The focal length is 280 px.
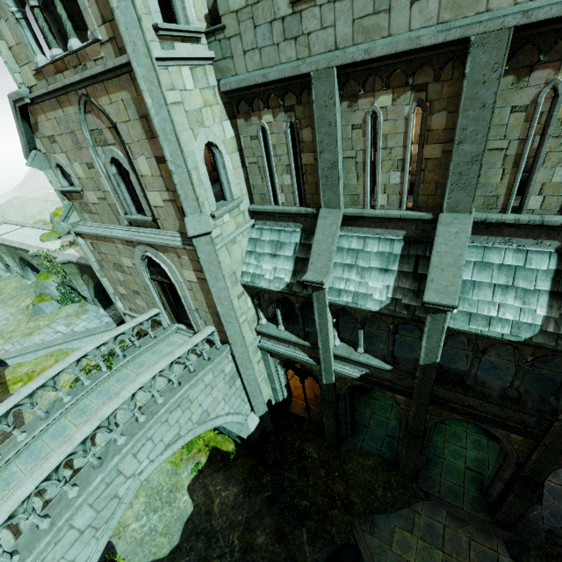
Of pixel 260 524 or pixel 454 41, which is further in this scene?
pixel 260 524

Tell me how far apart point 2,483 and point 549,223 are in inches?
594

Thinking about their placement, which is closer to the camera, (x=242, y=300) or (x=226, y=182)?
(x=226, y=182)

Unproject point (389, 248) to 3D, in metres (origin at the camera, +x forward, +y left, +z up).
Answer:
(7.98, -3.08, 0.91)

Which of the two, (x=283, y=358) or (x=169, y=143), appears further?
(x=283, y=358)

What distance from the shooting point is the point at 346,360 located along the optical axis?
1009 centimetres

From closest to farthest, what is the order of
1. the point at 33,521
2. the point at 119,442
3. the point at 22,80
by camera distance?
the point at 33,521 < the point at 119,442 < the point at 22,80

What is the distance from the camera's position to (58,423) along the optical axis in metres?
8.88

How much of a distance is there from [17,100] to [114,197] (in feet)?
12.9

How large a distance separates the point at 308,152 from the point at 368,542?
45.1 ft

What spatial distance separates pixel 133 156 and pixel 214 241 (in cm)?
326

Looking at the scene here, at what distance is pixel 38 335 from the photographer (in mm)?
22219

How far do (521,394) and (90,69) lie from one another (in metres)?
13.9

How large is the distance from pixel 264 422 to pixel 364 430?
4.87 meters

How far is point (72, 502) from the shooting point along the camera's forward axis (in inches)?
262

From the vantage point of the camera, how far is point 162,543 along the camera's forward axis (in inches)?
445

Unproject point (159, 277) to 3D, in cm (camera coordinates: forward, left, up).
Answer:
(1078, 467, 12)

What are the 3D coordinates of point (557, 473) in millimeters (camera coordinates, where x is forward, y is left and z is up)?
(11008, -10819, -7551)

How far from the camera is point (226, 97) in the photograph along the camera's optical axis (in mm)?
8195

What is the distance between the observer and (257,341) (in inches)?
465

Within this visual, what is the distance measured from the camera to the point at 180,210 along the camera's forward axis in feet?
27.2

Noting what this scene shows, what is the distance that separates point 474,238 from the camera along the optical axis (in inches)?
277

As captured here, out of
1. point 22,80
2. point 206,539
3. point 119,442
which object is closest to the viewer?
point 119,442
